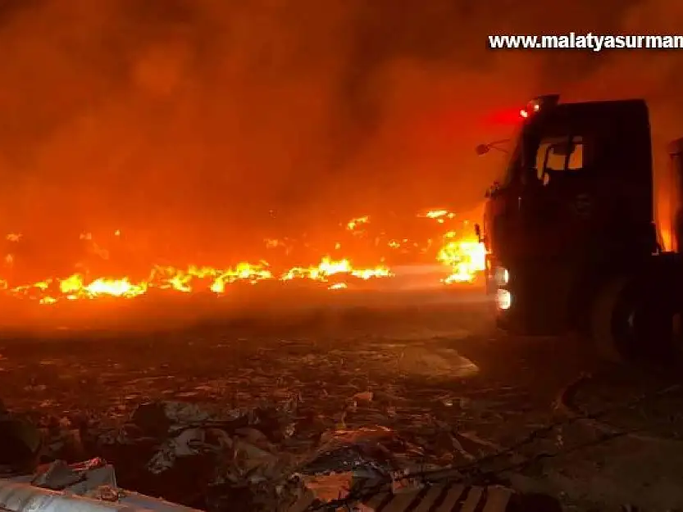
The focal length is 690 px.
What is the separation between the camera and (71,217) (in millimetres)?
17923

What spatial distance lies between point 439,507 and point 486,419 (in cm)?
215

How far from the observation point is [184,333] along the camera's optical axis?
11616 millimetres

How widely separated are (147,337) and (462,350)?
5.19 meters

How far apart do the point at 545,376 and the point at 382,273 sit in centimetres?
1123

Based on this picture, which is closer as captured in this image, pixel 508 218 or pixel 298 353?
pixel 508 218

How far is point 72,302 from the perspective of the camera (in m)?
15.9

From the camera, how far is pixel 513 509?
11.7 feet

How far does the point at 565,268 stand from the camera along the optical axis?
6.85 m

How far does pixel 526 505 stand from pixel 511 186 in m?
3.93

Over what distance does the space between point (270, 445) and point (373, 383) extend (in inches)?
89.7

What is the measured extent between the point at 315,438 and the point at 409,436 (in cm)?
69

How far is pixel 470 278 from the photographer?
16958mm

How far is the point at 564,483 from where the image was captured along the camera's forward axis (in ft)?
13.5

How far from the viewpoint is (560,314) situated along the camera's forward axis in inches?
272

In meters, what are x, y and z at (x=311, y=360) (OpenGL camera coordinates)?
(-0.37, -1.28, -8.53)

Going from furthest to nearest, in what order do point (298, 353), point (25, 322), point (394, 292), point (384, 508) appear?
point (394, 292), point (25, 322), point (298, 353), point (384, 508)

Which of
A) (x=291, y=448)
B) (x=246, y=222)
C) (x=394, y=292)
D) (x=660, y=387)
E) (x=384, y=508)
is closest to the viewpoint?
(x=384, y=508)

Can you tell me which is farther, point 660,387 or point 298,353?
point 298,353

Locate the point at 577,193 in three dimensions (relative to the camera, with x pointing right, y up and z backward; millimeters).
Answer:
(2273, 601, -6824)

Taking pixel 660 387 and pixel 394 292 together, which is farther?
pixel 394 292

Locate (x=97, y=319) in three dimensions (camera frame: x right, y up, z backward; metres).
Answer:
(-5.27, -1.37, -14.74)

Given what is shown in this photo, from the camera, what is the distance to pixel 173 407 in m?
5.93
